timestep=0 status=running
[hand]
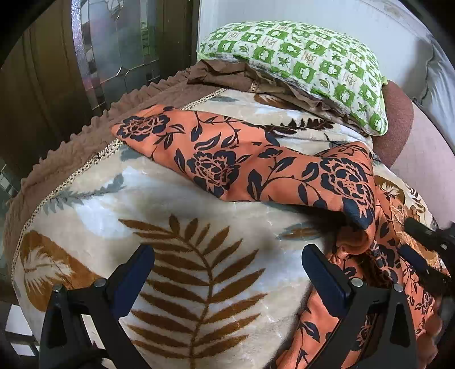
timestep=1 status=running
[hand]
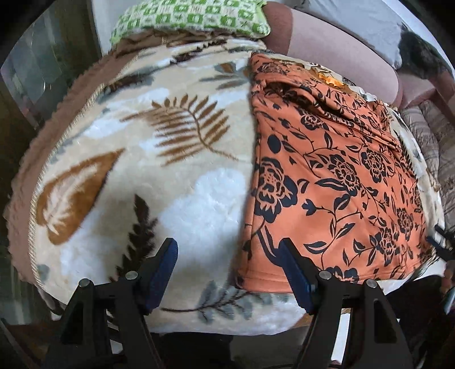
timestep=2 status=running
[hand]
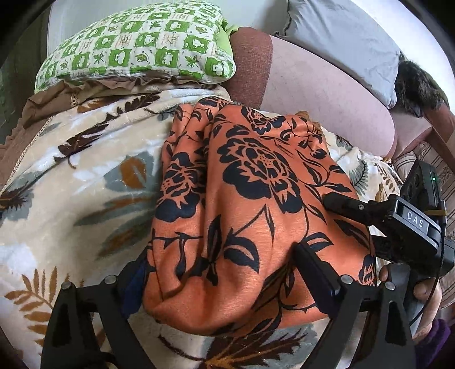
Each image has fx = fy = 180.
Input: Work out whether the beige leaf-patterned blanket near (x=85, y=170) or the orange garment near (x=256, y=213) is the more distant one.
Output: The beige leaf-patterned blanket is farther.
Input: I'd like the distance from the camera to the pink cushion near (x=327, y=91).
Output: 363 millimetres, roughly.
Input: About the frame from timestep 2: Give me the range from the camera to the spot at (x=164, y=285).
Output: Around 82 millimetres.
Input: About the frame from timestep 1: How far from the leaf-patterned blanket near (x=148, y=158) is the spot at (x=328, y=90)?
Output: approx 402 millimetres
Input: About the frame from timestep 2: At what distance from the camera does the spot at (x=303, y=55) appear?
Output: Looks like 336 millimetres.
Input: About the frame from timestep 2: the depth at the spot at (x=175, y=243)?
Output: Approximately 99 millimetres.
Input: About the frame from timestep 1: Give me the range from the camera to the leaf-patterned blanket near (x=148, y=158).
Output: I'd say 198 millimetres.
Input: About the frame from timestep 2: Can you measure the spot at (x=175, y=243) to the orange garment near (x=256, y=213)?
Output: That's roughly 51 millimetres.
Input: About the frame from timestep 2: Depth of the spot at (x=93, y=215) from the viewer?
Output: About 135 millimetres from the camera.
